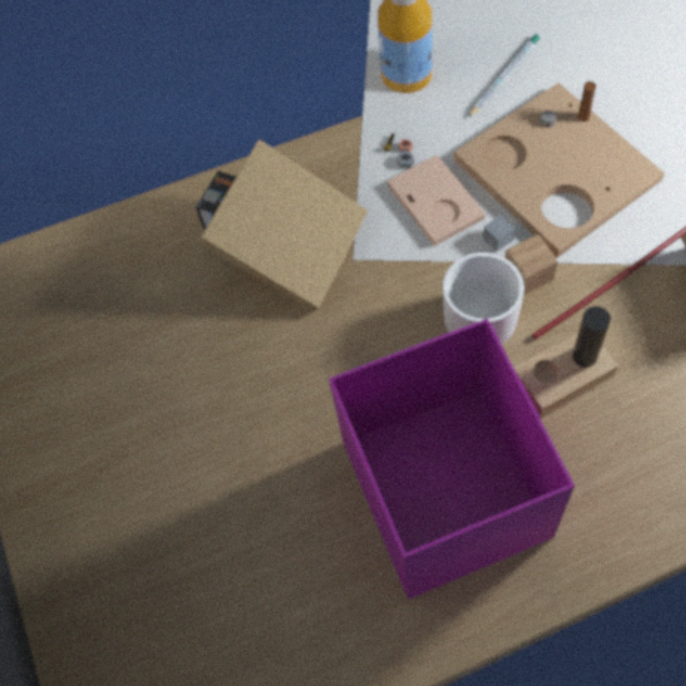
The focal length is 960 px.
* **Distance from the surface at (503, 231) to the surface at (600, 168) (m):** 0.127
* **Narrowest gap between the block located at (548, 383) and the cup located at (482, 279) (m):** 0.032
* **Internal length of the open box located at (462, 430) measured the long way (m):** 0.144
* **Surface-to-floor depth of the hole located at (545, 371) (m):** 0.010
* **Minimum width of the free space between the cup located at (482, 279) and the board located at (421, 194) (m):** 0.056
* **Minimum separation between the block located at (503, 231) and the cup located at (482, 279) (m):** 0.040
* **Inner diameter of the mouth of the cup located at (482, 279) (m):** 0.065
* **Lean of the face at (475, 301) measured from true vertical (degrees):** 90
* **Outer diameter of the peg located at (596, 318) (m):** 0.023
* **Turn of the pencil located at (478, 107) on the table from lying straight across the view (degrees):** 54
